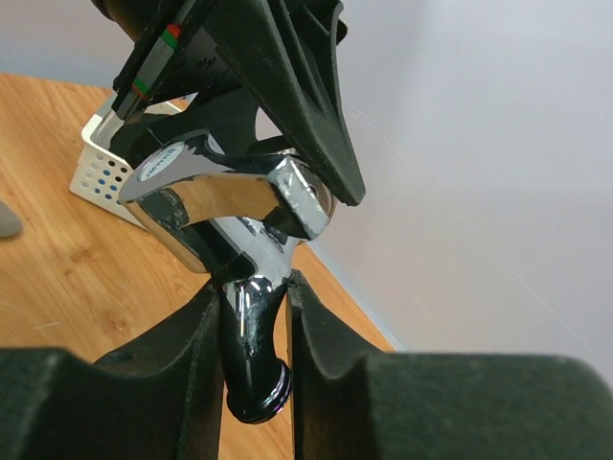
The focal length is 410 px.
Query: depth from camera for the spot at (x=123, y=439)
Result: The spot at (x=123, y=439) sits about 0.050 meters away.
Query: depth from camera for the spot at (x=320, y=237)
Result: The spot at (x=320, y=237) sits about 0.787 meters away.
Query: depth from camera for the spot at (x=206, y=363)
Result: The spot at (x=206, y=363) sits about 0.091 meters away.
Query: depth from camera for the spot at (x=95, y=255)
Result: The spot at (x=95, y=255) sits about 0.446 meters away.
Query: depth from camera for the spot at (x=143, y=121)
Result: The spot at (x=143, y=121) sits about 0.169 meters away.
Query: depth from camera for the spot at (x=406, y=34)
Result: The spot at (x=406, y=34) sits about 0.670 meters away.
